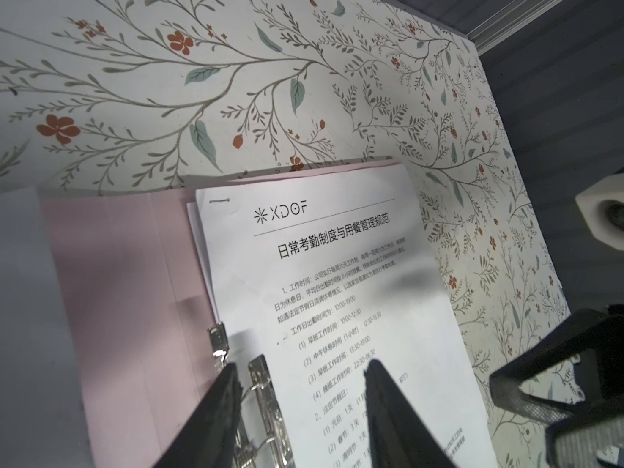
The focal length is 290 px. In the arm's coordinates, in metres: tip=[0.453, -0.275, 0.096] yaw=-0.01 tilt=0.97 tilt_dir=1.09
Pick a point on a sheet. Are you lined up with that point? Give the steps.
Sheet: pixel (331, 294)
Where the gripper would land if lowered vertically: (221, 361)
Offset right in the image ≈ 0.075 m
Offset up in the image ≈ 0.036 m
Image right, in the arm's axes = (cos(yaw), sin(yaw)) = (cos(-0.01), sin(-0.01)) = (1.000, -0.010)
Image up, in the arm's axes = (-sin(yaw), cos(yaw)) = (0.010, 1.000)
Move = offset right * image right + offset up * image up = 0.075 * (1.000, -0.010) + 0.036 * (0.010, 1.000) = (0.075, 0.035) m
New position = tip + move = (0.453, -0.275) + (0.075, 0.035) = (0.528, -0.240) m
Distance to move = sqrt(0.075^2 + 0.035^2) = 0.083 m
Lined up (within 0.02 m)? 0.083 >= 0.02, so no
